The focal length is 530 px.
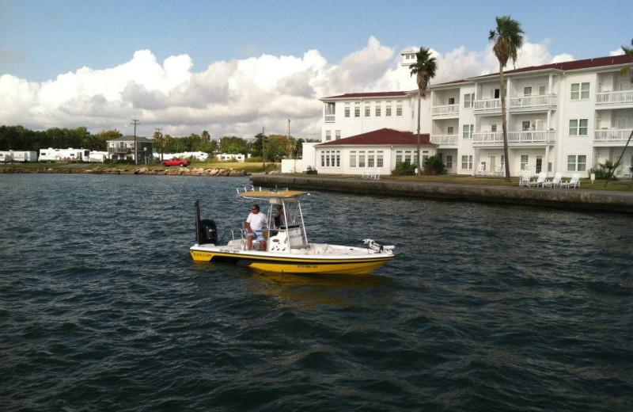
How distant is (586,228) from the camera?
28234mm

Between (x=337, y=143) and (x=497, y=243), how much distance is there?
4415cm

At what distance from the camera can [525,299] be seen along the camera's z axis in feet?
50.1

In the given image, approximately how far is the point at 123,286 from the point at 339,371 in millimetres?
9230

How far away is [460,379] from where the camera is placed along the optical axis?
32.6 ft

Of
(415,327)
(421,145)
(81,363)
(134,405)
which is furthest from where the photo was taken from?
(421,145)

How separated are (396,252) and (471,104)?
40.8 m

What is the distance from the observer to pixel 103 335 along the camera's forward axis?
12352mm

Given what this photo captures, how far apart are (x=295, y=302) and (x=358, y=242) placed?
9479mm

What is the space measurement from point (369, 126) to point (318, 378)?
62.9m

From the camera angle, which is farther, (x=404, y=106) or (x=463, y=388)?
(x=404, y=106)

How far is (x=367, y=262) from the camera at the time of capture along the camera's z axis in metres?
16.6

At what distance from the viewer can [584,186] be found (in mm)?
40781

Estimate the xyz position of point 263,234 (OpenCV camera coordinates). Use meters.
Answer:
(-1.85, 1.01, 18.50)

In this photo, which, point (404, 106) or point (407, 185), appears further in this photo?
point (404, 106)

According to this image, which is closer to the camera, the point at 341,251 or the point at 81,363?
the point at 81,363

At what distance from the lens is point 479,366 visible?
10523 mm

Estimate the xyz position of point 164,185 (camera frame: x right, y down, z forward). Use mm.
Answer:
(-20645, -2749, 71875)

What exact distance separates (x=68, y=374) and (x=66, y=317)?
3.72 m

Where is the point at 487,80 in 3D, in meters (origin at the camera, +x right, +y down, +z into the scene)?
(17.65, -12.98, 54.59)

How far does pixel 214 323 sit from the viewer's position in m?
13.2

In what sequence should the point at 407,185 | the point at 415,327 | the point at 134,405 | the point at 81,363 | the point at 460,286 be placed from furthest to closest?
the point at 407,185 → the point at 460,286 → the point at 415,327 → the point at 81,363 → the point at 134,405

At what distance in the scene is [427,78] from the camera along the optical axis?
54844mm
